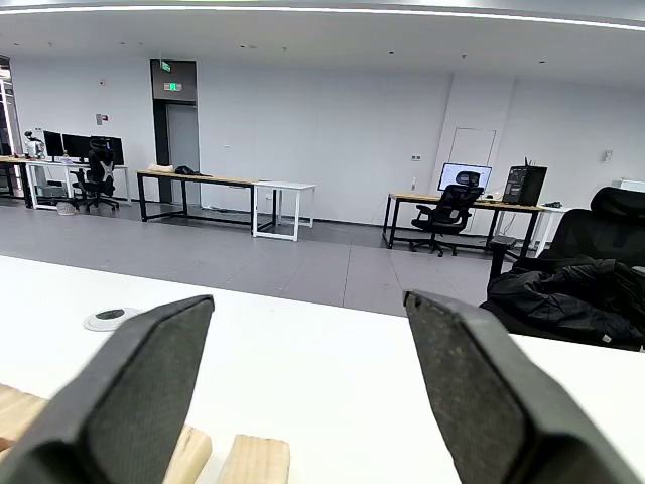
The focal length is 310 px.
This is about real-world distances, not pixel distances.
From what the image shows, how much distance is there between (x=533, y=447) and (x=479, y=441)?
0.57 inches

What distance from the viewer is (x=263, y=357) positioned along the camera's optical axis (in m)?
0.337

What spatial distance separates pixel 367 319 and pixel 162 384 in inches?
15.10

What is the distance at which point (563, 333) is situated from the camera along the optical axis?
867mm

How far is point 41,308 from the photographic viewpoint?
1.283 feet

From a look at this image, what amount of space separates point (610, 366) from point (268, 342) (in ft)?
1.398

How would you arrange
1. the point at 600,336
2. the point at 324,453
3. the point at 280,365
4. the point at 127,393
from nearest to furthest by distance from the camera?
1. the point at 127,393
2. the point at 324,453
3. the point at 280,365
4. the point at 600,336

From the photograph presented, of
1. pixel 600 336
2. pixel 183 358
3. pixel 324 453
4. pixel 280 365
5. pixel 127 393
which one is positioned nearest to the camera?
pixel 127 393

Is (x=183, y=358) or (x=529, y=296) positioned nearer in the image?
(x=183, y=358)

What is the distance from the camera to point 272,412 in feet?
0.869

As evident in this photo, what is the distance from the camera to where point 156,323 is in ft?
0.227

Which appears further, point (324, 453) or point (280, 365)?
point (280, 365)

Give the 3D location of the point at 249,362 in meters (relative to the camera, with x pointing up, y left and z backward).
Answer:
(-0.102, 0.074, -0.326)

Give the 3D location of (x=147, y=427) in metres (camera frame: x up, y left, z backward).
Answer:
(-0.034, 0.036, -0.064)

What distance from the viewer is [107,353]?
6.1cm

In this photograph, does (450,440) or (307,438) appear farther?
(307,438)

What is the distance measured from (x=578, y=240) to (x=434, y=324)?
1333 millimetres

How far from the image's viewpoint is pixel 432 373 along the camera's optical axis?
0.264 ft

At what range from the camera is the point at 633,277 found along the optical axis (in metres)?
0.858

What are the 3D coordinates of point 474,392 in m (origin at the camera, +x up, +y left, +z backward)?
(-0.026, -0.032, -0.064)

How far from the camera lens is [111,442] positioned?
0.054 meters

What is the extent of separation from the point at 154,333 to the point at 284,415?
22.6cm

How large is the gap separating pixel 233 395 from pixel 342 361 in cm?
12.1
